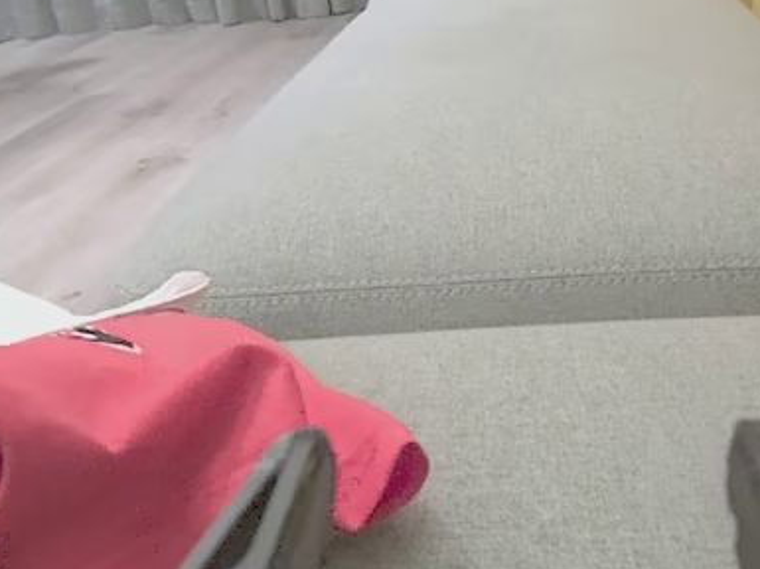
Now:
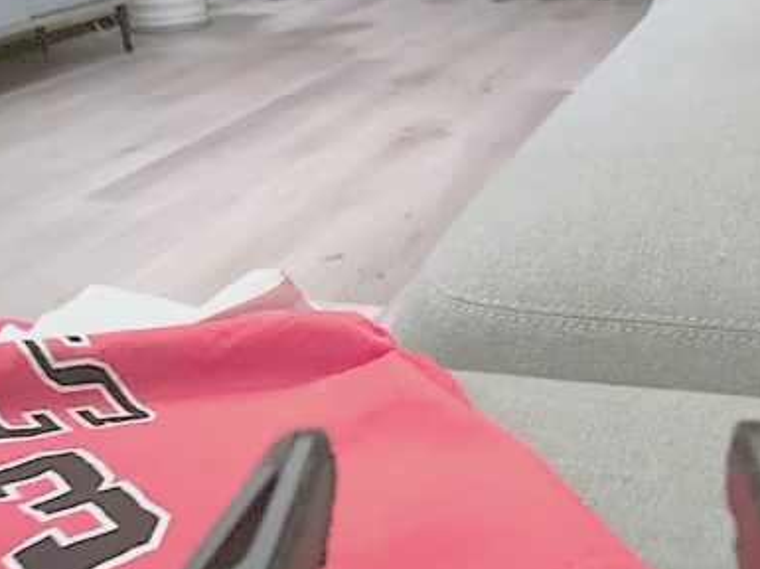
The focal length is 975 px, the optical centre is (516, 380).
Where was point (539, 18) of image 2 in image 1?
[273, 39]
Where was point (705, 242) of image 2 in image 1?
[370, 213]
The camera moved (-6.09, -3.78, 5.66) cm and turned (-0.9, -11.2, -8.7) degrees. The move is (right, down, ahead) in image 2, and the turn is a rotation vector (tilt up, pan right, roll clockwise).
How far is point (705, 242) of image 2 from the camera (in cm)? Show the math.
In image 1: (370, 213)
Lens distortion: small
With the camera's turn undone = (370, 213) rotated by (0.9, 11.2, 8.7) degrees = (589, 193)
Disparity in x = 589 − 705 = -116 px
Pixels from centre = 589 − 516 = 73 px
Depth = (focal length × move right − pixels from centre × move ahead) / disparity = (975 × (-6.09) − 73 × 5.66) / (-116) = (-5937.75 − 413.18) / (-116) = -6350.93 / (-116) = 54.7 cm
